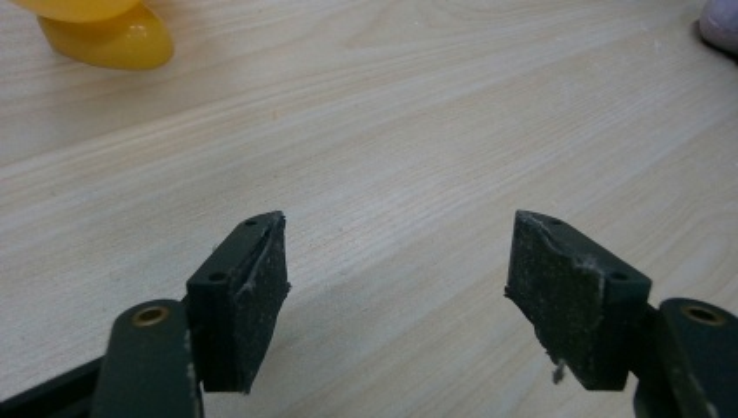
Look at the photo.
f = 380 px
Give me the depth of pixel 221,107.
6.3 inches
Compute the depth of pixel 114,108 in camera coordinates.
5.8 inches
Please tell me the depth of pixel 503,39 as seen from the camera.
9.2 inches
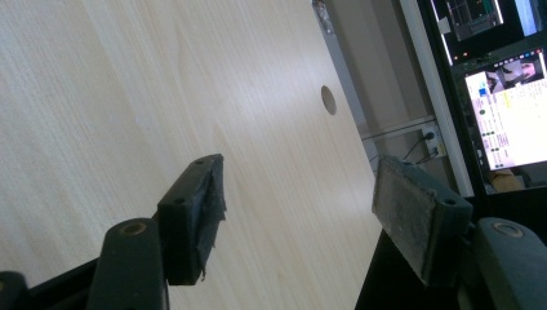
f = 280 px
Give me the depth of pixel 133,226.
2.6 inches
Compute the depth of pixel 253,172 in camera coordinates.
10.6 inches
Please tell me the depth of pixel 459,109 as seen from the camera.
44.9 inches
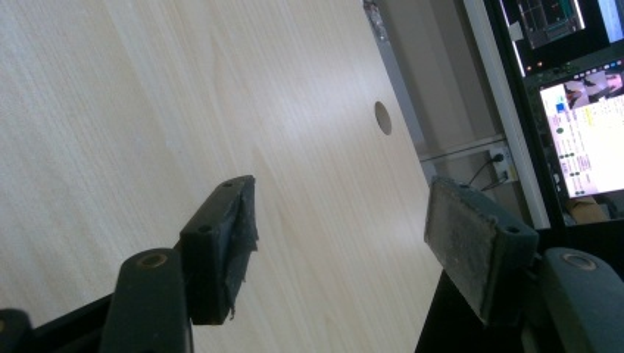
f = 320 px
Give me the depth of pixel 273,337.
8.5 inches
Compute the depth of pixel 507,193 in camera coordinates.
48.4 inches
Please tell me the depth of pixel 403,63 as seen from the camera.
60.9 inches
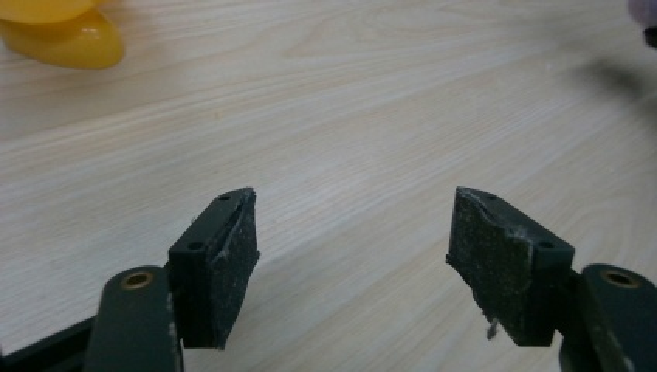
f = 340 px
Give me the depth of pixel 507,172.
7.8 inches
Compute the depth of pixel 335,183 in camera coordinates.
6.2 inches
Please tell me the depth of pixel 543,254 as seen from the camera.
2.6 inches
